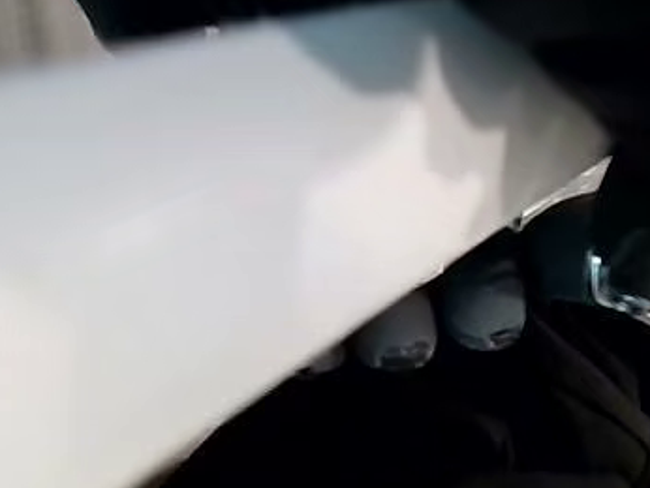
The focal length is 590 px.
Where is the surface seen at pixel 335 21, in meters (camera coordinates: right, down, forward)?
(0.001, -0.025, 0.070)

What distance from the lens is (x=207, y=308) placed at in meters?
0.065

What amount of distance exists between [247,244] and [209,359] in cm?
1.4

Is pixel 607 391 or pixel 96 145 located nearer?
pixel 96 145

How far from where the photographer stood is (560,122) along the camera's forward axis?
0.083 metres

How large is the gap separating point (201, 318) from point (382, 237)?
0.086 feet

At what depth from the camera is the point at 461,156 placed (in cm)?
8.1

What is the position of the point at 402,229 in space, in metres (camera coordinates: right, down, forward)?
(0.011, -0.002, 0.079)

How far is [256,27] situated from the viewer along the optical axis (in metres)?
0.066

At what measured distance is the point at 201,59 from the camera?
0.063m

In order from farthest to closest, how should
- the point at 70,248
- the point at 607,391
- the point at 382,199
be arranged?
the point at 607,391 → the point at 382,199 → the point at 70,248

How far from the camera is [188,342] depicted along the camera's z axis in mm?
64

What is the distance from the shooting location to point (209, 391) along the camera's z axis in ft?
0.219

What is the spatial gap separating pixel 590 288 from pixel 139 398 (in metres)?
0.068

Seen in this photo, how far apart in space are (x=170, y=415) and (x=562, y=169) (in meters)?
0.063

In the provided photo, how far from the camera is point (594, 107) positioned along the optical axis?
0.078 meters

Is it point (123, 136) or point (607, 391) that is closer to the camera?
point (123, 136)

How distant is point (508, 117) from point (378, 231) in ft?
0.082

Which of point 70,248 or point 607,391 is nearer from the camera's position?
point 70,248

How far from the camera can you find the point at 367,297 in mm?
77

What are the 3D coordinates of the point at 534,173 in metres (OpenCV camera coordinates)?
(0.031, -0.010, 0.086)

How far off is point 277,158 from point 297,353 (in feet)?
0.078

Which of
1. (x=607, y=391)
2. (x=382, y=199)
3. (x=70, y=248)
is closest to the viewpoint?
(x=70, y=248)
